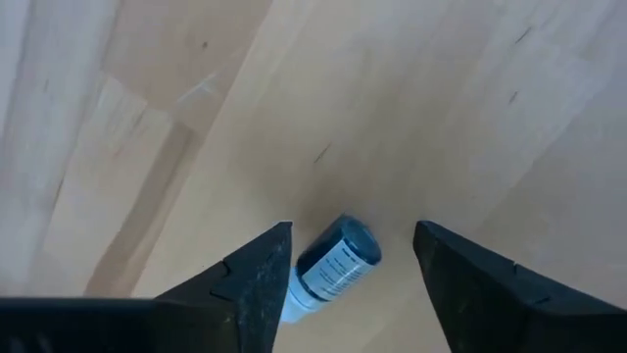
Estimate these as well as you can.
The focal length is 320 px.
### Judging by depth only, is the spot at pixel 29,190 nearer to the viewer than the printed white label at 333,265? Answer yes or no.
no

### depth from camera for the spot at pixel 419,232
10.0cm, roughly.

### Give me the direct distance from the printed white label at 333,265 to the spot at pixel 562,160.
The distance is about 7.2cm.

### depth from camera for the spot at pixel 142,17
Looks like 10.0cm.

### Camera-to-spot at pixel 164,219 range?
Roughly 11.7cm.

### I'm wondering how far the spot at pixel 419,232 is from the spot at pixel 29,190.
I'd say 15.0cm.

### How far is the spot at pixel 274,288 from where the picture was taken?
The camera is 8.4cm from the spot at pixel 274,288.

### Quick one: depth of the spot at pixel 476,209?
Its depth is about 9.5cm.

